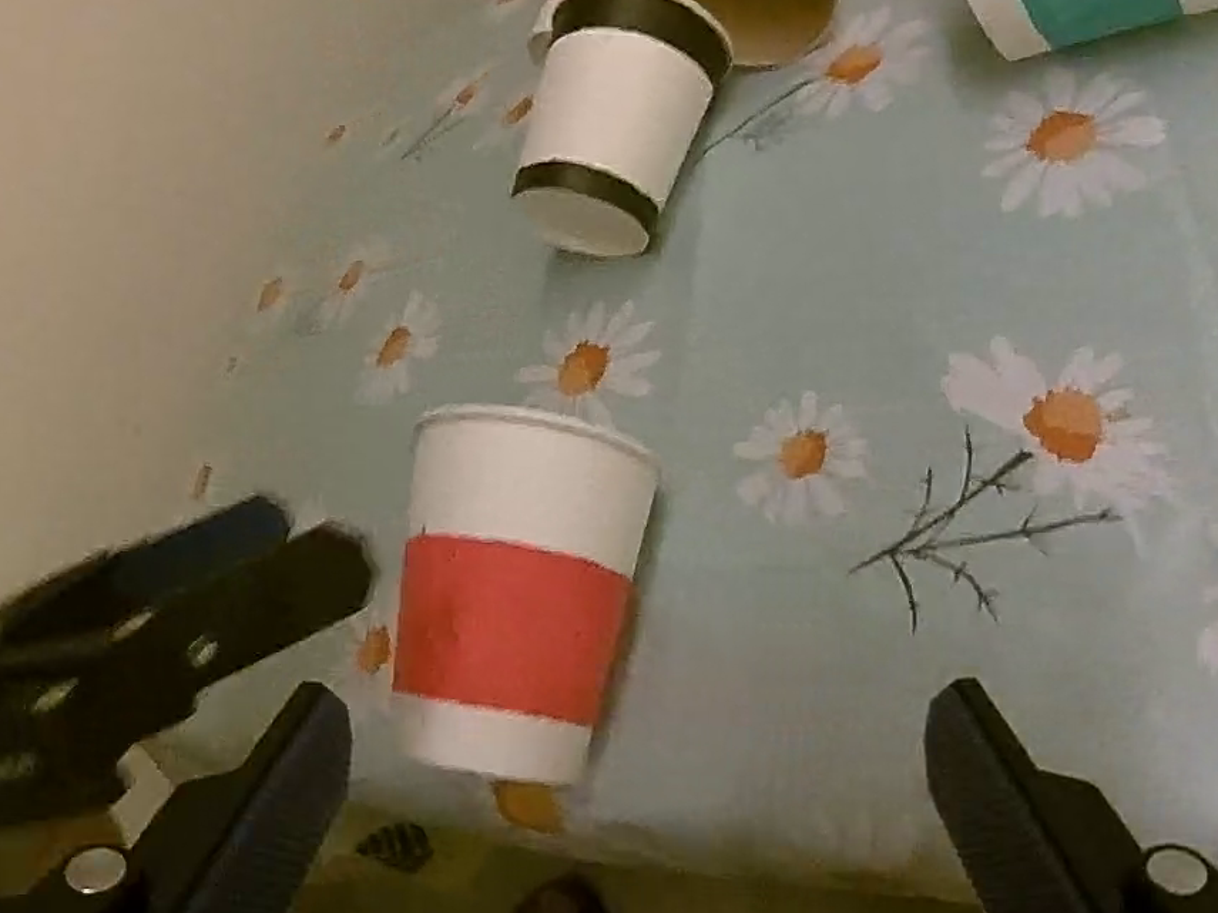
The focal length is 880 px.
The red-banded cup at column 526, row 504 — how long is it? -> approximately 9.1 cm
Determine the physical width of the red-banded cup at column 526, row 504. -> approximately 5.9 cm
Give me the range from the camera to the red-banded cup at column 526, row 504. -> approximately 21.2 cm
